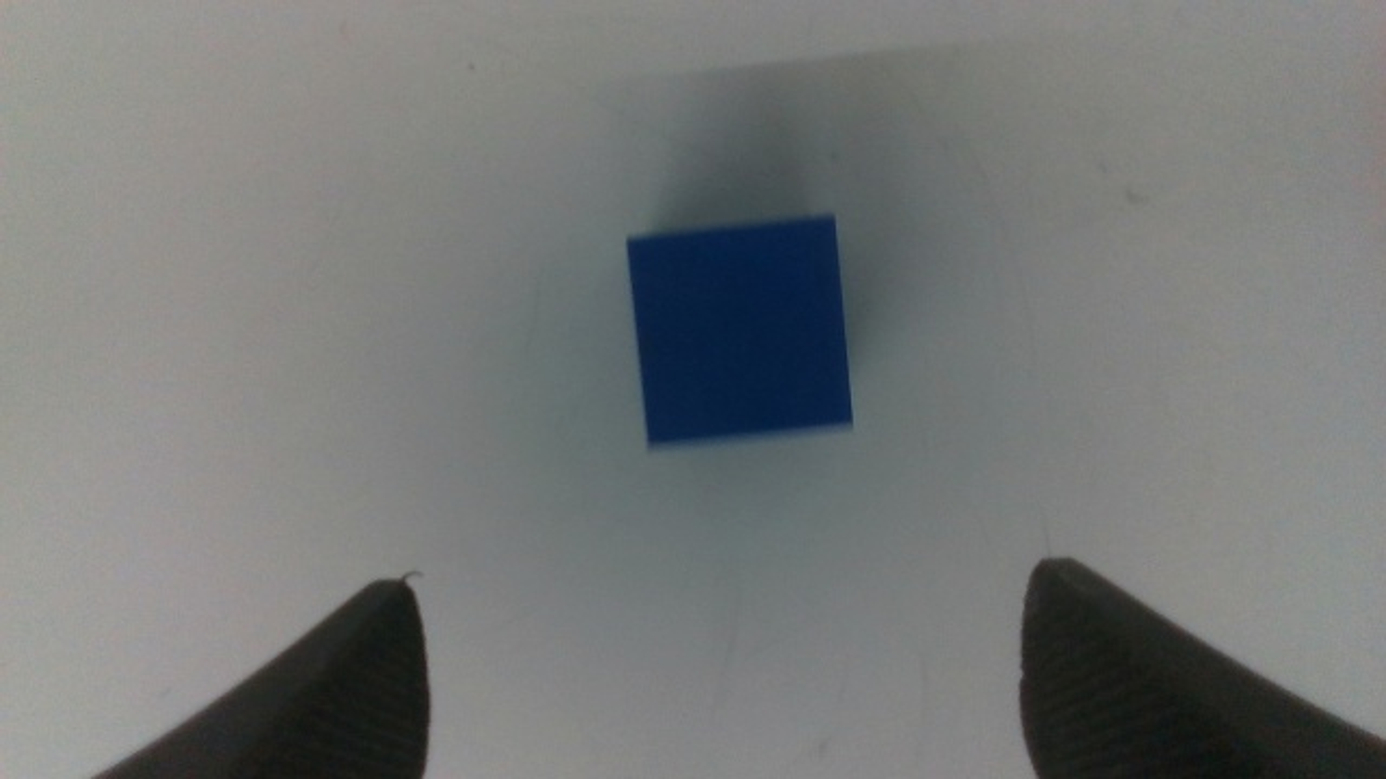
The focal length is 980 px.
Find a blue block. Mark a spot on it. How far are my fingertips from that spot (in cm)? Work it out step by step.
Where the fingertips would meet: at (724, 645), depth ≈ 11.9 cm
Blue block: at (733, 284), depth ≈ 23.2 cm
Forward = object depth − fingertip depth = 23.2 − 11.9 = 11.3 cm
Right of the fingertips ≈ 0.6 cm
Down from the fingertips ≈ -5.6 cm
Distance = √(forward² + right² + down²) = √(11.3² + 0.6² + (-5.6)²) = 12.6 cm
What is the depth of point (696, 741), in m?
0.294
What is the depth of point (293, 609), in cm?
29.2
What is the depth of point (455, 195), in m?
0.277
